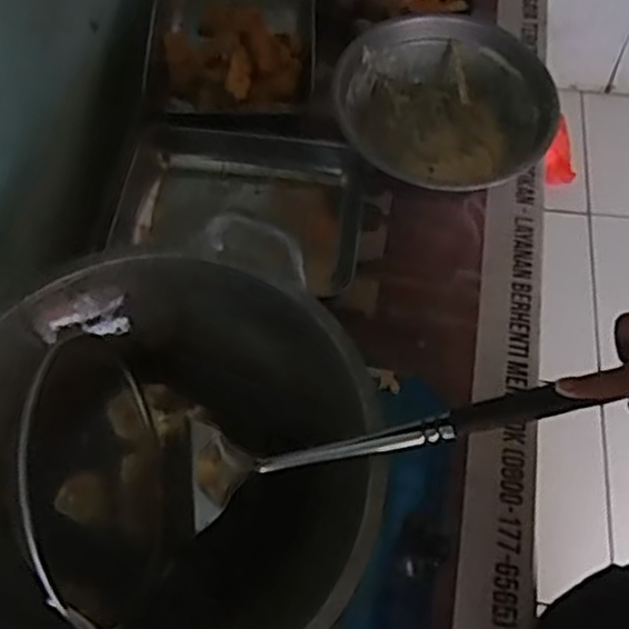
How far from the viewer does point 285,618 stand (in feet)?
1.872

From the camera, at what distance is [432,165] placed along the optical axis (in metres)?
0.878

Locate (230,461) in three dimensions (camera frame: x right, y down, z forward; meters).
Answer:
(-0.058, 0.102, 0.540)

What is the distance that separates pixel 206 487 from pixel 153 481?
8.6 centimetres

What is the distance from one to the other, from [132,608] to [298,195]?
1.575ft

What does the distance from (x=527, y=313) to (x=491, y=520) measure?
220 mm

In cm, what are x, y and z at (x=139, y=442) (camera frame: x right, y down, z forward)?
(-13.7, 10.0, 60.7)

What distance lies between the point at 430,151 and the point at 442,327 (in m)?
0.220

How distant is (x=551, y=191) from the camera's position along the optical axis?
1.664 meters

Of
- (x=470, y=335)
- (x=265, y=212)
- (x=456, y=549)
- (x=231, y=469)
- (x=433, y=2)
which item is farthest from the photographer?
(x=433, y=2)

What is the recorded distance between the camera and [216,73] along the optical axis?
0.905 meters

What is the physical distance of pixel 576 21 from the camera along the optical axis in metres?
1.615

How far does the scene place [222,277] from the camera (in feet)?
1.966

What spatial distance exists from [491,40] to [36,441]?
2.157 feet

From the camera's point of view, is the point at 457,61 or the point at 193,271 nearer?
the point at 193,271

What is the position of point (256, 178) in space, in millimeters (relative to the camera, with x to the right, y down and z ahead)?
(-67, -156, 879)

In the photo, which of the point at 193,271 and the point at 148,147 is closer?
the point at 193,271

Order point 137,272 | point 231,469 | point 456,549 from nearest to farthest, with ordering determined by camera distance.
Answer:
point 231,469 < point 137,272 < point 456,549

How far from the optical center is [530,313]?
0.808 meters

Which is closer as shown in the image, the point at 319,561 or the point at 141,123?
the point at 319,561

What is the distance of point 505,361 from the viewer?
2.559ft

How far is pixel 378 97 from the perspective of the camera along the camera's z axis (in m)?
0.897

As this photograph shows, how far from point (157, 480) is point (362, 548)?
0.580 ft
